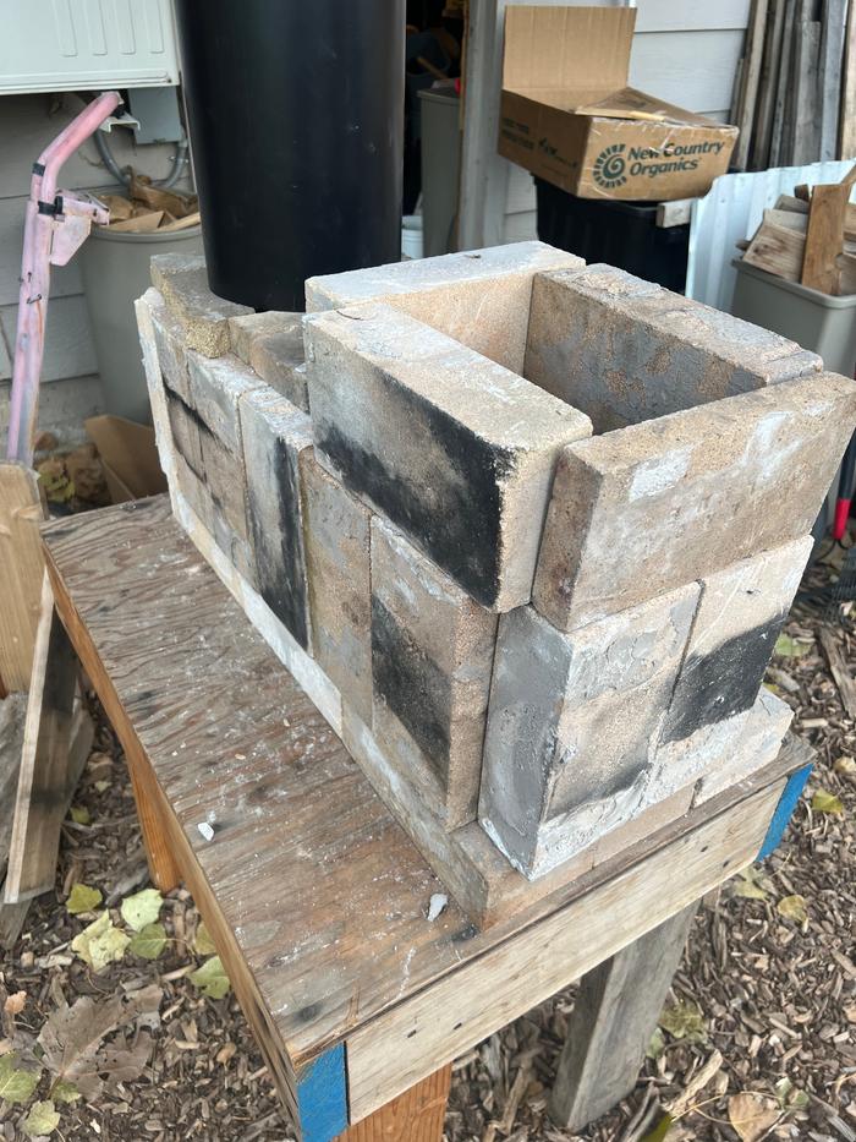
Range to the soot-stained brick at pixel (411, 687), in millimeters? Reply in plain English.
Depth: 947 mm.

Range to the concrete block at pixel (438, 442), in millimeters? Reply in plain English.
Estimated at 850 mm.

